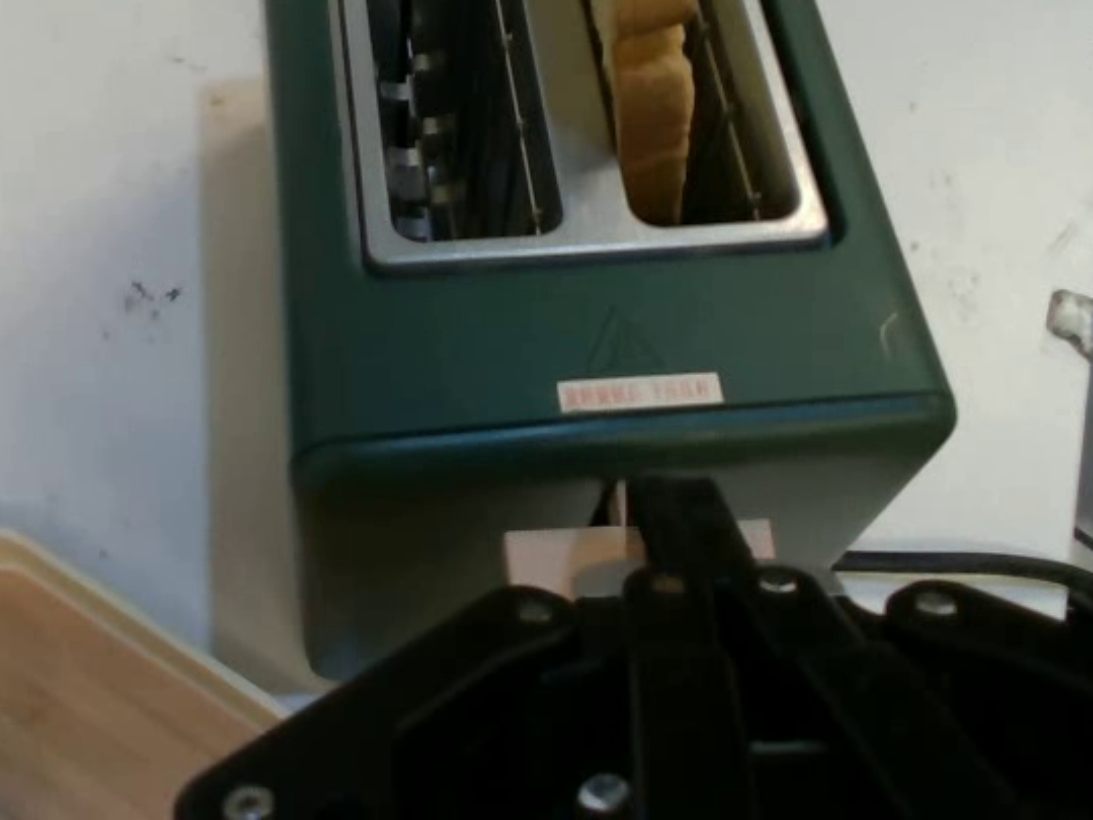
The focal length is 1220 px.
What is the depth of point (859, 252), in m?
0.246
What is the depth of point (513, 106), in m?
0.278
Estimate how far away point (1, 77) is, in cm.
47.3
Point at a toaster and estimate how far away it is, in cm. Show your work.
Location: (511, 345)
Edge pixels: (284, 263), (891, 229)
Apparent size = √((891 - 284)² + (263 - 229)²) = 608 px
True size ≈ 12.3 cm
Distance from the camera = focal length × true size / apparent size = 1220 × 12.3 / 608 = 24.7 cm
